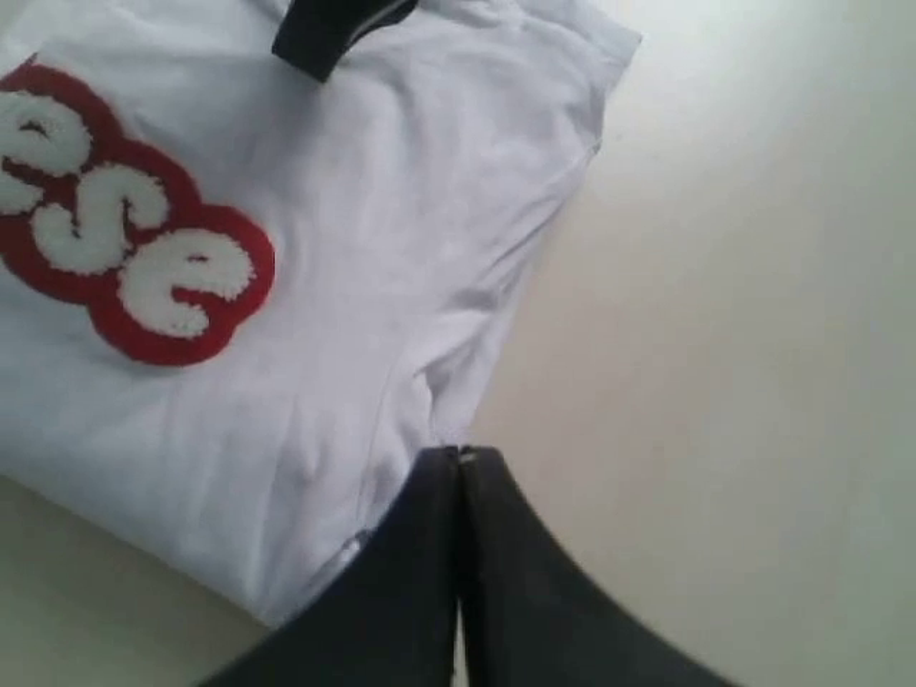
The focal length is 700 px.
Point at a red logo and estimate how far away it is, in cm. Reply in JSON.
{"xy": [109, 229], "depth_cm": 25.7}
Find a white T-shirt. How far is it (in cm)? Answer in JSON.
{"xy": [262, 275], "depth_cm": 26.7}
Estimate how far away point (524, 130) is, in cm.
31.3
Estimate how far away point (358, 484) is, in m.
0.247
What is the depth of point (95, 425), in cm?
23.8
